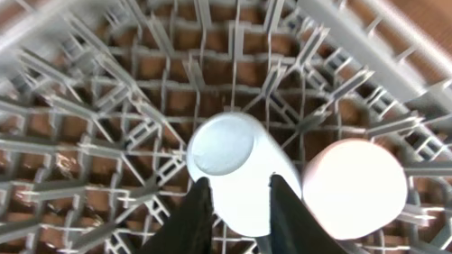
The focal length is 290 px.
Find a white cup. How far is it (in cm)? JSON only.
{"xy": [355, 186], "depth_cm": 19.3}
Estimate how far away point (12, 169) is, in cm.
30.2
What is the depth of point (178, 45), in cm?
34.3
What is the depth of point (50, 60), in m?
0.34
